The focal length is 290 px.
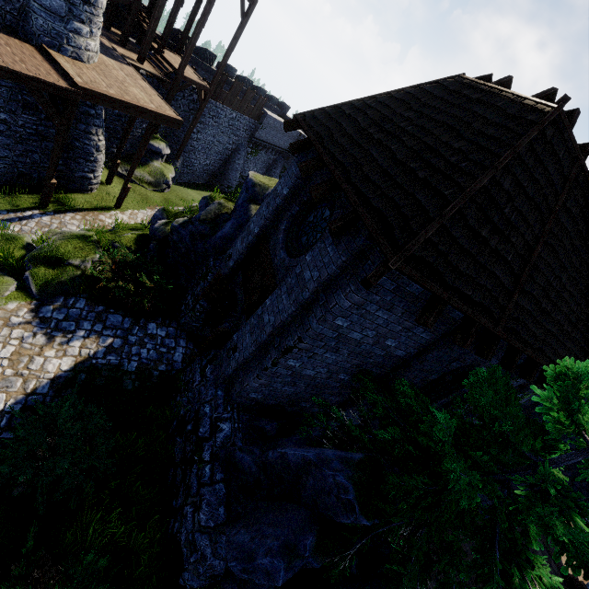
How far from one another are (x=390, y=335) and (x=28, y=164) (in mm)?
16997

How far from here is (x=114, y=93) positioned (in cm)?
1215

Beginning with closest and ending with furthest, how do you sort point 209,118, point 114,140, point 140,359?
point 140,359 < point 114,140 < point 209,118

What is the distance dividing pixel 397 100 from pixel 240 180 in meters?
31.4

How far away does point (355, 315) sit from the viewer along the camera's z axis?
18.2ft

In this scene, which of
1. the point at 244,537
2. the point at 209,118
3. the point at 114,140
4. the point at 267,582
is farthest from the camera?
the point at 209,118

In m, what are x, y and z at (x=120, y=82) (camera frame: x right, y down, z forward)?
(-7.86, -9.56, 13.27)

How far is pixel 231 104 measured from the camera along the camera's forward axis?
25.4m

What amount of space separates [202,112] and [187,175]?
20.5ft

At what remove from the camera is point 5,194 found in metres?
12.9

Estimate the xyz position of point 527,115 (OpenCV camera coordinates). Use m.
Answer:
(4.08, -3.13, 5.16)

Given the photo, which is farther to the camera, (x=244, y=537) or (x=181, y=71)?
(x=181, y=71)

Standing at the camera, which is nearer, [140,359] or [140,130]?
[140,359]

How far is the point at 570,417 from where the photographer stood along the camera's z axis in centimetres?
431

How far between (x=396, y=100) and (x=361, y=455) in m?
8.11

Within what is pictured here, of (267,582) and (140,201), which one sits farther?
(140,201)

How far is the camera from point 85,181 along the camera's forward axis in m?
15.3

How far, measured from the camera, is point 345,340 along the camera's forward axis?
6.09 meters

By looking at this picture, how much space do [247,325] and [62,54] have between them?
44.1 ft

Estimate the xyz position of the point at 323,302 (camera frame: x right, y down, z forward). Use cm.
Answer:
(55, 15, 562)

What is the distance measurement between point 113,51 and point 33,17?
552 cm

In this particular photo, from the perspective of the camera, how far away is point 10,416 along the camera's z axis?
646 cm

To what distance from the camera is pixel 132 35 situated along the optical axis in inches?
769
